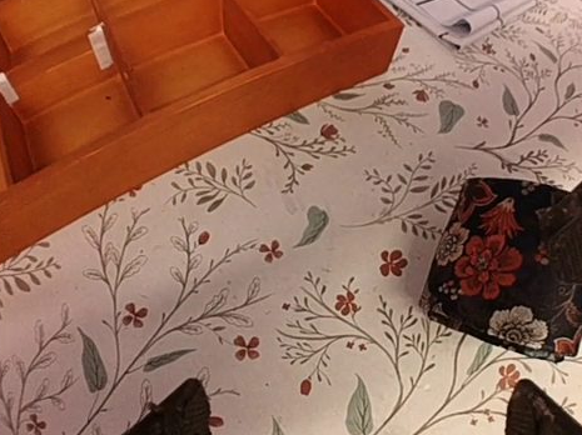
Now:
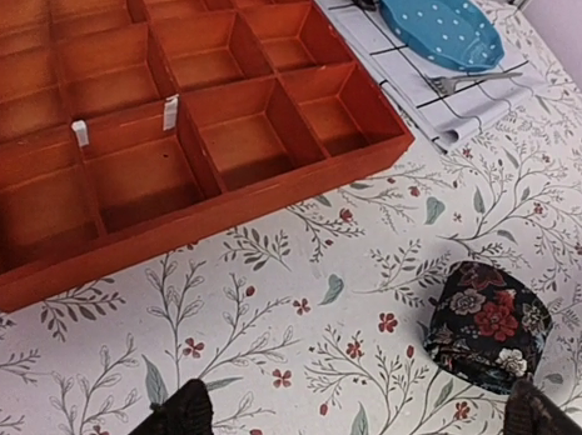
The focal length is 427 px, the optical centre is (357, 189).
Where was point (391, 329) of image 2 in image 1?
[398, 271]
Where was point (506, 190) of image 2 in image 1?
[544, 88]
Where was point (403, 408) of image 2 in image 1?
[421, 379]
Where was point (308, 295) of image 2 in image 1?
[280, 236]
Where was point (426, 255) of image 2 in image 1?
[443, 171]
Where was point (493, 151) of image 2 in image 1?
[522, 46]
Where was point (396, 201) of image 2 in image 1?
[396, 109]
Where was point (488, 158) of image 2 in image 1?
[517, 52]
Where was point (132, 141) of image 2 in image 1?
[70, 89]
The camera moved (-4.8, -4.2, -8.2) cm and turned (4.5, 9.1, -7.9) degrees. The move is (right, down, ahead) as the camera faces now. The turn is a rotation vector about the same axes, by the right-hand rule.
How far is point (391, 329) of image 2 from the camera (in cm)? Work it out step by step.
Match in image 1: (398, 271)
Lens distortion: too large to triangulate
Estimated depth ≈ 31.6 cm
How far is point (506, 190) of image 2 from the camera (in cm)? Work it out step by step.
Match in image 1: (544, 88)
Lens distortion: too large to triangulate
Estimated depth ≈ 45.0 cm
